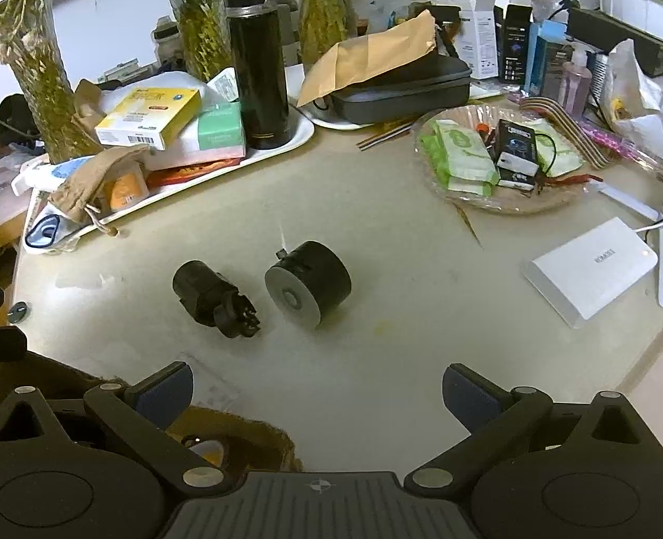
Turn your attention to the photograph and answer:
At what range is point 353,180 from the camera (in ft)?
1.508

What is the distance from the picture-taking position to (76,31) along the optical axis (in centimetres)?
74.0

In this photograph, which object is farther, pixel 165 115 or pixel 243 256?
pixel 165 115

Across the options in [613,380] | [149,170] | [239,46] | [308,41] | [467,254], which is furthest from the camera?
[308,41]

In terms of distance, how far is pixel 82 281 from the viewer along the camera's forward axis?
375 mm

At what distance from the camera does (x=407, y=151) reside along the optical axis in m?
0.499

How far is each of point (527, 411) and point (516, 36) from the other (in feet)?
2.324

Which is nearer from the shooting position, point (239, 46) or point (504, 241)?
point (504, 241)

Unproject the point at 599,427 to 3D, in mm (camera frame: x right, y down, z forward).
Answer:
(64, 37, 71)

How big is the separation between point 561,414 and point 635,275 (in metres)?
0.340

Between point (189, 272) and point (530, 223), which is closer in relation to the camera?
point (189, 272)

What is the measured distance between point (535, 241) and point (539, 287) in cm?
6.9

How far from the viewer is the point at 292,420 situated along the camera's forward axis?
10.62 inches

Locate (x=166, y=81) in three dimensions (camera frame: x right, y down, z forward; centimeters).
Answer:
(-23.9, -27.5, 48.7)

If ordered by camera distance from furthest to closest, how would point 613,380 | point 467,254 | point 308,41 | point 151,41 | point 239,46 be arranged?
point 151,41 → point 308,41 → point 239,46 → point 467,254 → point 613,380

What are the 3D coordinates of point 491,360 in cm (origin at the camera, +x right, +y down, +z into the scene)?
(12.9, 7.3, 29.1)

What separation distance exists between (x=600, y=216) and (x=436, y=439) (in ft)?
1.122

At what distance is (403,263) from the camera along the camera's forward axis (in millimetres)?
366

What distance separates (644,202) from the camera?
1.280 feet

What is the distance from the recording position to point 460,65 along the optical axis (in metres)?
0.492

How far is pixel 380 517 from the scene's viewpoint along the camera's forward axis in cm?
4.6

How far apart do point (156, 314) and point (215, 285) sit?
8.6 centimetres

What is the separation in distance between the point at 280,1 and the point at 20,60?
0.680 m
